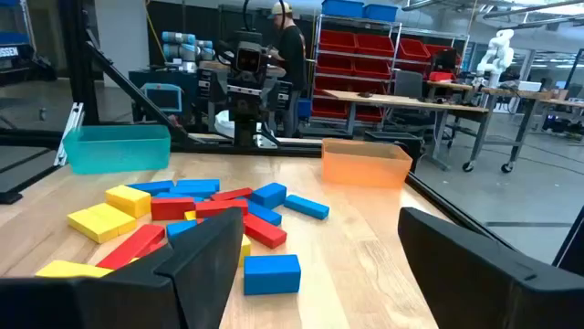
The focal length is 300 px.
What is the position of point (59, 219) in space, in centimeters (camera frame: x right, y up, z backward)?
(-32.9, -7.5, -41.2)

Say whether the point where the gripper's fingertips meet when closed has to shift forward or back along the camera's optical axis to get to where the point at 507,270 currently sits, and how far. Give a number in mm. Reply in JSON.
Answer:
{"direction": "back", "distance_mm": 48}

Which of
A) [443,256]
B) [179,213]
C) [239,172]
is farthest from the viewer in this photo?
[239,172]

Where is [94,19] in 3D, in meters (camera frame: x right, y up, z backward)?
(-3.117, 2.301, -4.586)

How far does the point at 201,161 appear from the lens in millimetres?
681

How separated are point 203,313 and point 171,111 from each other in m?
2.813

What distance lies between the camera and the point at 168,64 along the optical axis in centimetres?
260.8

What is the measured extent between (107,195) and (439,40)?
530.7 centimetres

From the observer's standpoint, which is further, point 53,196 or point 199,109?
point 199,109

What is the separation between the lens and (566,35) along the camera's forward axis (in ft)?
13.815

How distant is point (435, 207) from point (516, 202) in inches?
115.60

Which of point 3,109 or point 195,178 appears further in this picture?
point 3,109

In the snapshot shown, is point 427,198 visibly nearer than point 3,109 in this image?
Yes

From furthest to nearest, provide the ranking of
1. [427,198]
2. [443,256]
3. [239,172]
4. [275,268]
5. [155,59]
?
[155,59] → [239,172] → [427,198] → [275,268] → [443,256]

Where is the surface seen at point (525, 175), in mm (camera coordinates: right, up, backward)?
(2844, -107, -3575)

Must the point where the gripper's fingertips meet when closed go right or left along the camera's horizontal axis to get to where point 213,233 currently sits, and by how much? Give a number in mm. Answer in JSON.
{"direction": "left", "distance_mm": 32}

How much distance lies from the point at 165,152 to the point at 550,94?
4.271 m

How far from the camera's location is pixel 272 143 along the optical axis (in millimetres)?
802

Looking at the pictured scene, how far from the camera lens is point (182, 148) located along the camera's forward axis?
2.390 feet

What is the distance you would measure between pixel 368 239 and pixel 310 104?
4.027m

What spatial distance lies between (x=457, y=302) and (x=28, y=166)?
3295 millimetres

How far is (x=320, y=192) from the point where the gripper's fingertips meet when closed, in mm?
476

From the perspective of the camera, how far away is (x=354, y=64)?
4.484 meters

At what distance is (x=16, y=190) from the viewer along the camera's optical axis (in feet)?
1.565

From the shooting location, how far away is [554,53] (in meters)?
4.256

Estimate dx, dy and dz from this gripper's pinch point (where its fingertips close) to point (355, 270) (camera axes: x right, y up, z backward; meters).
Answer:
(0.068, -0.112, -0.259)

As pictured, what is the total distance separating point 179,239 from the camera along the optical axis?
0.244ft
